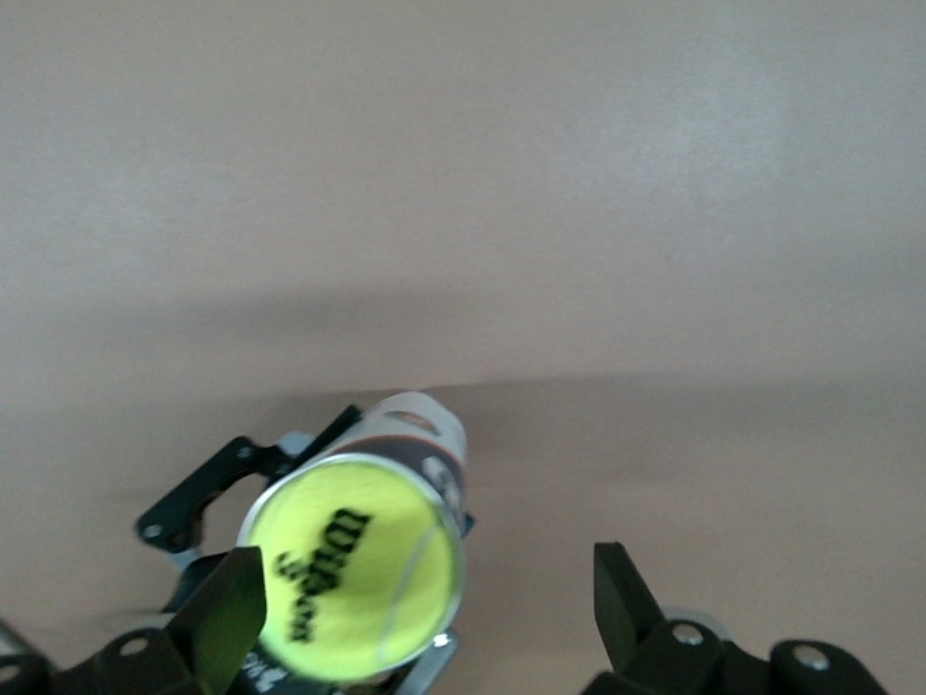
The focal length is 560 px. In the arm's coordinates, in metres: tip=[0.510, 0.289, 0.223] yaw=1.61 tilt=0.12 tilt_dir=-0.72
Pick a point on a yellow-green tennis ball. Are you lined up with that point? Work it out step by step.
Yellow-green tennis ball: at (358, 543)
Spot straight below the gripper: (440, 508)
Gap right in the image ≈ -0.027 m
Gap up in the image ≈ -0.011 m
Image right, in the arm's axes = (cos(yaw), sin(yaw)) = (cos(1.61), sin(1.61)) = (-0.039, 0.999)
Image up, in the arm's axes = (-sin(yaw), cos(yaw)) = (-0.999, -0.039)
Move = gap right · image right + gap up · image up = -0.027 · (-0.039, 0.999) + (-0.011) · (-0.999, -0.039) = (0.012, -0.027) m
Goal = tip + move = (0.510, 0.289) + (0.012, -0.027) = (0.522, 0.262) m
Distance to move = √(0.012² + (-0.027)²) = 0.030 m
Lined up (within 0.02 m)? 0.030 ≥ 0.02, so no
